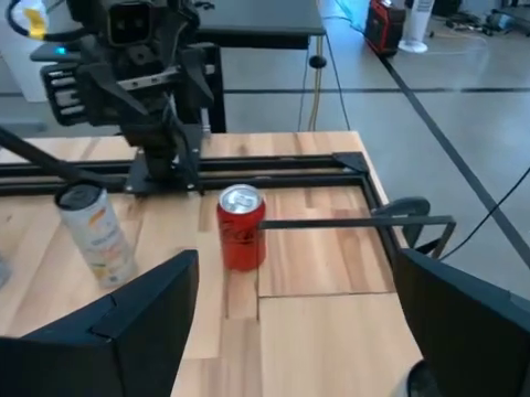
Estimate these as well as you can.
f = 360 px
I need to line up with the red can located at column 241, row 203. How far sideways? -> left by 44 mm
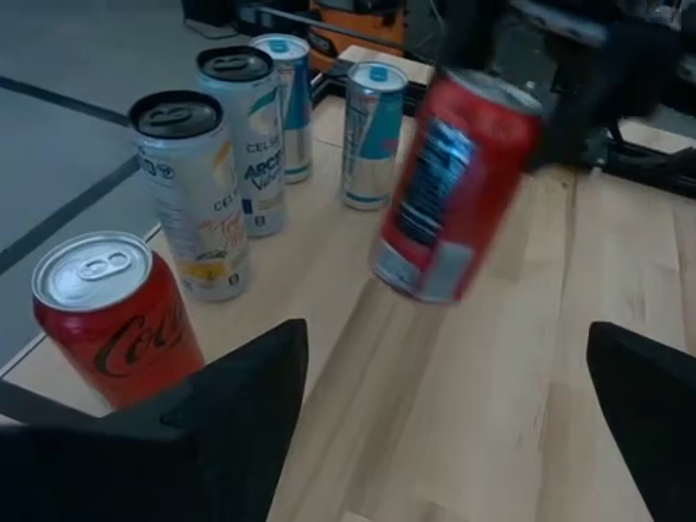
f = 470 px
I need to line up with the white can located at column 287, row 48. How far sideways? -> left by 127 mm
